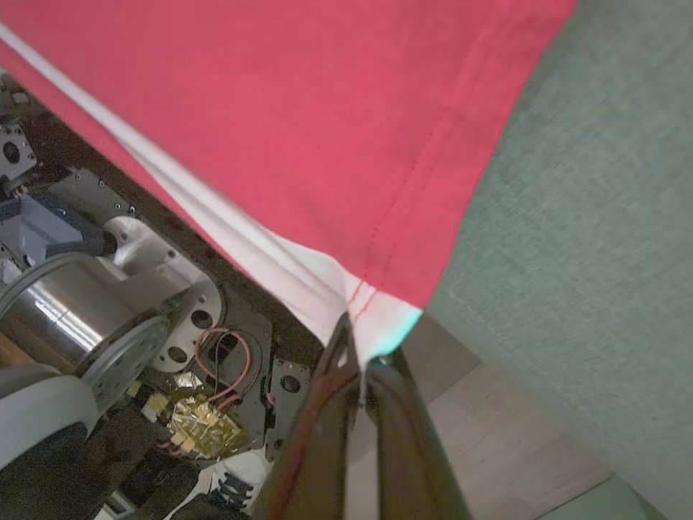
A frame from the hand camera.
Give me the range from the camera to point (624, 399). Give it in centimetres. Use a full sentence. The distance from the camera to point (624, 399) is 15.9 centimetres.
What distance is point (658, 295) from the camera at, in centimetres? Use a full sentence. Point (658, 295) has a depth from the camera of 14.2 centimetres.
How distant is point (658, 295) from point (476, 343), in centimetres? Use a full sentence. The distance from point (476, 343) to point (658, 295) is 7.9 centimetres.
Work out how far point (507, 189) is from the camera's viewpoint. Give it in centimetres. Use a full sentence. In this image, the depth of point (507, 189) is roughly 15.0 centimetres.
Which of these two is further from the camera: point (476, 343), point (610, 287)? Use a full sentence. In terms of distance to the camera, between point (476, 343) and point (610, 287) the larger belongs to point (476, 343).
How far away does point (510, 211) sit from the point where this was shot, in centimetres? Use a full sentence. Point (510, 211) appears at a camera distance of 15.2 centimetres.
